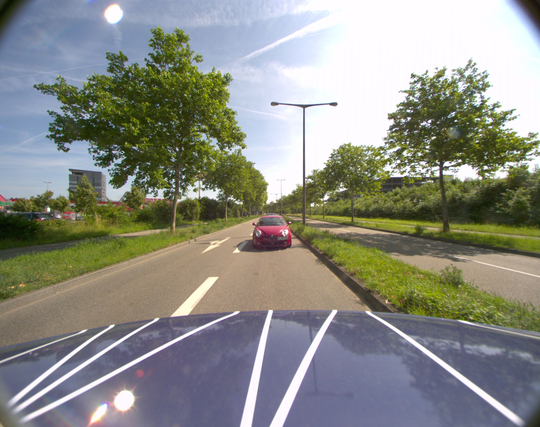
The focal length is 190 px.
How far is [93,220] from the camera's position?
50.4 feet

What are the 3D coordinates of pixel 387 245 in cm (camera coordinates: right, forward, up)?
(608, 988, -155)

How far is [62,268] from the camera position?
5.59m

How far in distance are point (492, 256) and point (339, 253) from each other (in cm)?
680

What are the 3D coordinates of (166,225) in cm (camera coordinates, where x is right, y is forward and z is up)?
(-1319, 2385, -122)

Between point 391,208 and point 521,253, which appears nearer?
point 521,253

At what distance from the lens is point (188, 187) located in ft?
49.7

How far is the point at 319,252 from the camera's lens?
6.72 meters

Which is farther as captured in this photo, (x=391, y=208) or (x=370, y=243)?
(x=391, y=208)

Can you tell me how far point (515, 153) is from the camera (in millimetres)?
9869

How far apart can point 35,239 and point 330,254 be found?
15947mm

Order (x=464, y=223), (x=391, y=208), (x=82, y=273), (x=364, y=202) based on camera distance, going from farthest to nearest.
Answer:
(x=364, y=202) → (x=391, y=208) → (x=464, y=223) → (x=82, y=273)

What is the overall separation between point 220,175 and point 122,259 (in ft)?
61.3

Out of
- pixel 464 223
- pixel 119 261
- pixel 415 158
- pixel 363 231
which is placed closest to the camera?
pixel 119 261

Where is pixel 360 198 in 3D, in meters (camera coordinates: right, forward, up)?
(28.43, 60.62, 5.40)

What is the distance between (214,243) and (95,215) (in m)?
12.0

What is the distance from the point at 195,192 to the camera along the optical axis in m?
15.5

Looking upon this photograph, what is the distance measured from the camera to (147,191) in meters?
14.4

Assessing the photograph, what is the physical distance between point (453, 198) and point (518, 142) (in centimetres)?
1708

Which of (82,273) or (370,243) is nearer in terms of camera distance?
(82,273)

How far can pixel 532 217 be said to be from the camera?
16268mm

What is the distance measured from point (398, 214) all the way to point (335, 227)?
18.1 metres

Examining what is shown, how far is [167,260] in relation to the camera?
7104 millimetres
